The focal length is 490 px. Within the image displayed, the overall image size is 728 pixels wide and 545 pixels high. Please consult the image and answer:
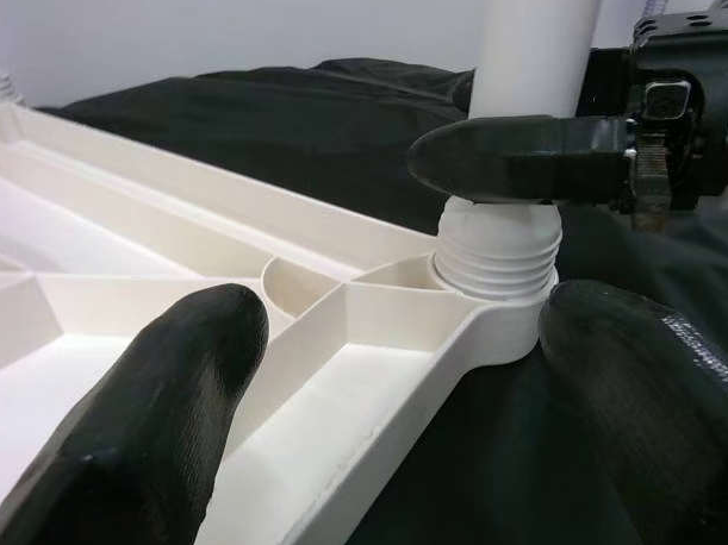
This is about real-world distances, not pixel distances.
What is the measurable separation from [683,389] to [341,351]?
0.146 metres

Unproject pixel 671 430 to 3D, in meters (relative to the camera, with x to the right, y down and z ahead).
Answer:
(0.041, 0.021, 0.065)

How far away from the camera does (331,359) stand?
0.642 ft

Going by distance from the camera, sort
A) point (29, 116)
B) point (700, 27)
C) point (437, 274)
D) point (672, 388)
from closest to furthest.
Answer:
point (672, 388)
point (700, 27)
point (437, 274)
point (29, 116)

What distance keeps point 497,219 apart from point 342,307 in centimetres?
6.9

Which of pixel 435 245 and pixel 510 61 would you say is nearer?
pixel 510 61

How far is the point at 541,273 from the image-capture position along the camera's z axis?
7.20 inches

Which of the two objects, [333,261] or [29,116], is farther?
[29,116]

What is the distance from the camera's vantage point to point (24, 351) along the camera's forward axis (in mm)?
192

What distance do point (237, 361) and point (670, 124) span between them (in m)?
0.130

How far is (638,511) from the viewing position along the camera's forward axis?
0.227 ft

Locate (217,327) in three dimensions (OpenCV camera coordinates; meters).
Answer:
(-0.024, 0.009, 0.078)

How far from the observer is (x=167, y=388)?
62 mm

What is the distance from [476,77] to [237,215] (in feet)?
0.488

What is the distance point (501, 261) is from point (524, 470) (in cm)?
7.4

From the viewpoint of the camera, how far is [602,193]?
0.139m

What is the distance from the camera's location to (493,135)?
0.143 metres

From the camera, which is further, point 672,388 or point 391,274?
point 391,274

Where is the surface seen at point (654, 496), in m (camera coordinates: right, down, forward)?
(0.040, 0.031, 0.067)

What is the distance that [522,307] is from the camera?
0.185 metres

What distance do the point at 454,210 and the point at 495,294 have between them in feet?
0.117

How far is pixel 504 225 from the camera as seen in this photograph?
17.2 cm

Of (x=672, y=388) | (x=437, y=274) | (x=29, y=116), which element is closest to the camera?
(x=672, y=388)
